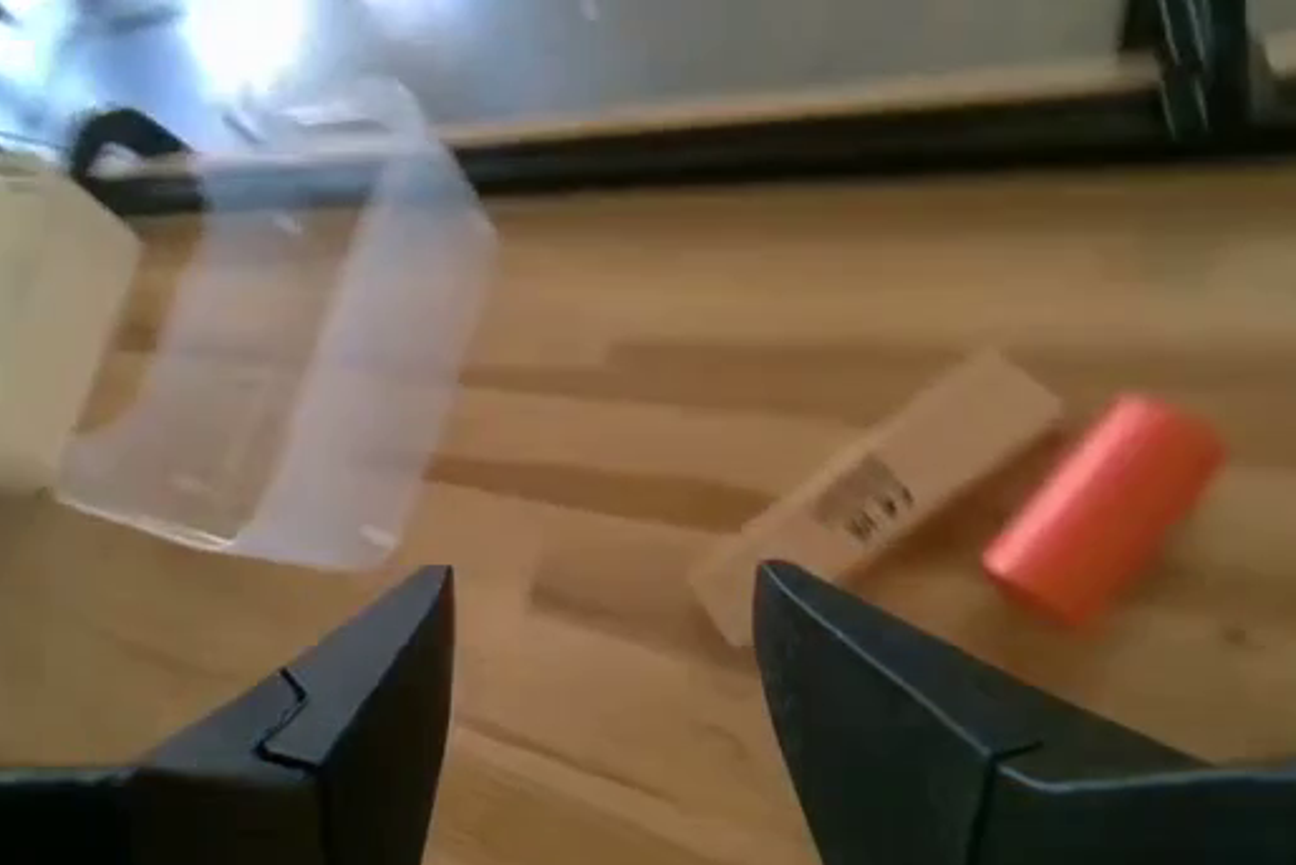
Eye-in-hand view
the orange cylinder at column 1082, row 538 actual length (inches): 2.6
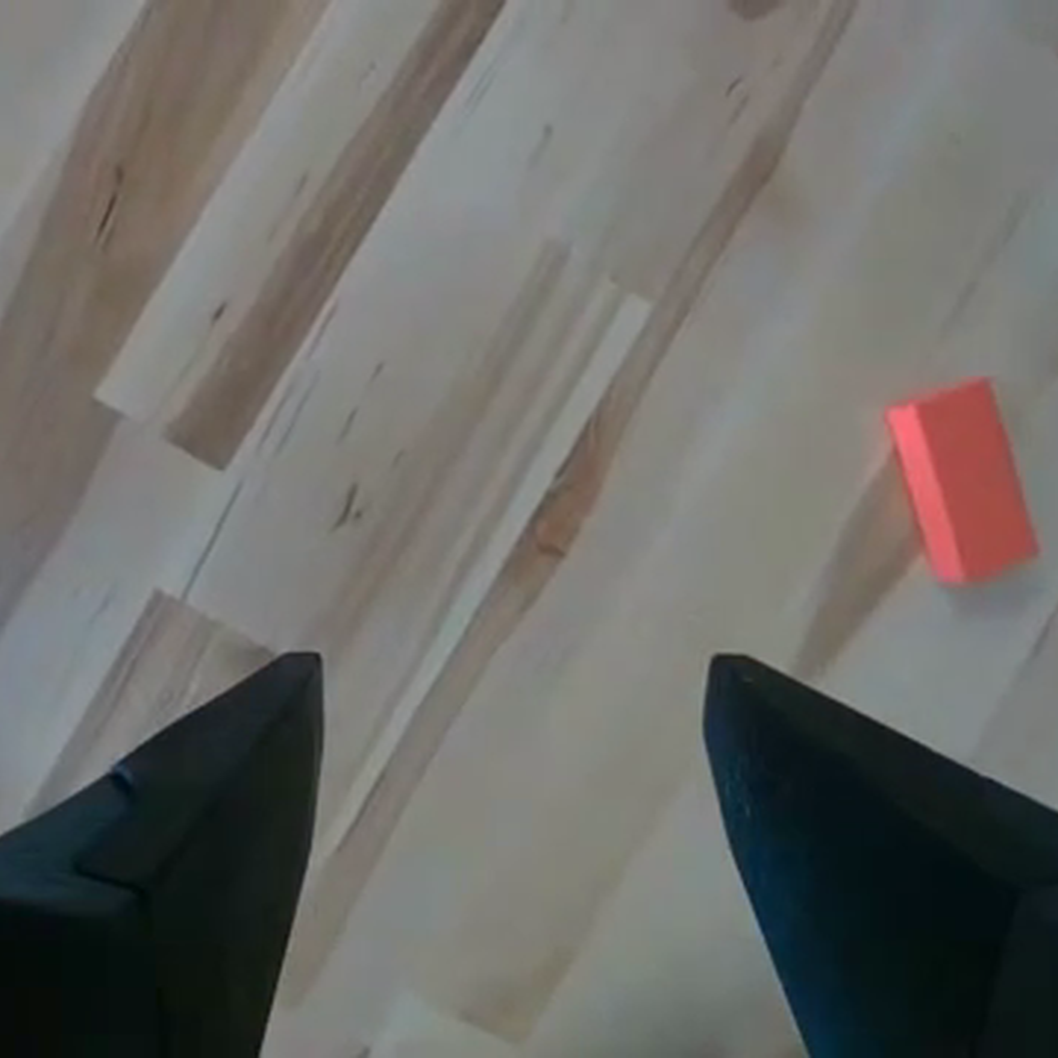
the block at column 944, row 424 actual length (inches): 2.5
